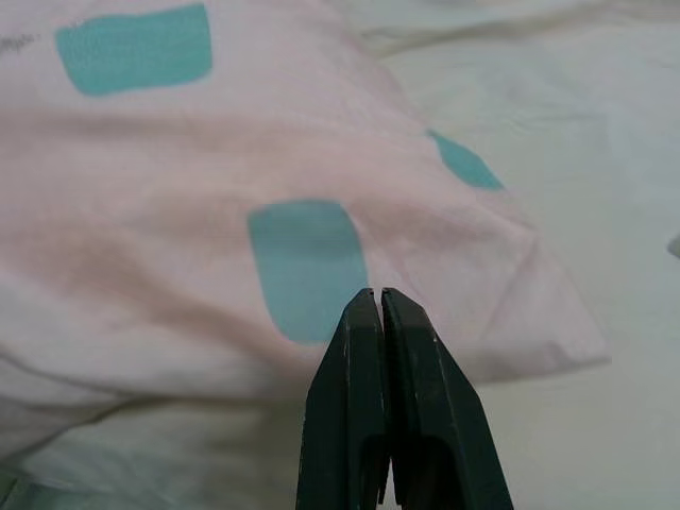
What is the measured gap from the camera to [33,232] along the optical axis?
5.76 inches

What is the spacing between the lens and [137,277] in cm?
14.7

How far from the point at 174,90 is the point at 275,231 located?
0.227ft

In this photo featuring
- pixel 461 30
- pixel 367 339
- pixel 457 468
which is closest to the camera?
pixel 457 468

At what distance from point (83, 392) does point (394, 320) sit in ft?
0.41

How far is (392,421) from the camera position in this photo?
0.08 m

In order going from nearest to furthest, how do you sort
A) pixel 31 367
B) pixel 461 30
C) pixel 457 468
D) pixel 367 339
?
pixel 457 468 → pixel 367 339 → pixel 31 367 → pixel 461 30

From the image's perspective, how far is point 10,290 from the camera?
0.14 meters

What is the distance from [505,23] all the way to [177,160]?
243mm

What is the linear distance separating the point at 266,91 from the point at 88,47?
0.07 meters

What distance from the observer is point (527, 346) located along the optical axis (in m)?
0.15

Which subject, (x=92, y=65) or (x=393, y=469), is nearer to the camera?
(x=393, y=469)

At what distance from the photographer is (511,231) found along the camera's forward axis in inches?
6.50

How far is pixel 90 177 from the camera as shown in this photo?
152 mm

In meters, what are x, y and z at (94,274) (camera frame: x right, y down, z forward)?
(-0.086, 0.009, 0.148)

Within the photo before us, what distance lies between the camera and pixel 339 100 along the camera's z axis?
18.6 centimetres

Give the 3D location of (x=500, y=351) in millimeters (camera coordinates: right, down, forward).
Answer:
(55, 36, 149)

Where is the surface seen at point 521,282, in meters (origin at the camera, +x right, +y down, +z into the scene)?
(0.066, 0.013, 0.158)

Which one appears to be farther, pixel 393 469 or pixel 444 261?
pixel 444 261

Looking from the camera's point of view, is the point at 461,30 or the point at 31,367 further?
the point at 461,30

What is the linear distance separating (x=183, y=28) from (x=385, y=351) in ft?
0.53

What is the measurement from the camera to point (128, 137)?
0.512 ft

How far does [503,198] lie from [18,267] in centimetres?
18.2
